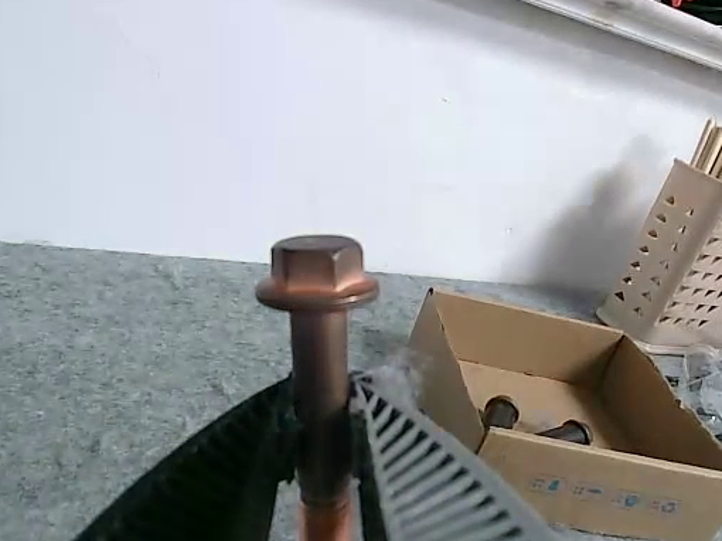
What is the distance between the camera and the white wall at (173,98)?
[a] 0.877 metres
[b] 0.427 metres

[b] 0.427 metres

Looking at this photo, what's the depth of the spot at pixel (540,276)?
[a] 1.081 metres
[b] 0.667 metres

[b] 0.667 metres

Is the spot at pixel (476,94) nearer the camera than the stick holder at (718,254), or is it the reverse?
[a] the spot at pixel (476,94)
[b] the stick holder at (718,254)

[a] the spot at pixel (476,94)

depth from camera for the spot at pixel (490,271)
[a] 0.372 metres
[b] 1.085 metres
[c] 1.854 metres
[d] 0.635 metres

[d] 0.635 metres

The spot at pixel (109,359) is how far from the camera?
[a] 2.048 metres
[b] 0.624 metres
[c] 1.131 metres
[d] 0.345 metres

[d] 0.345 metres

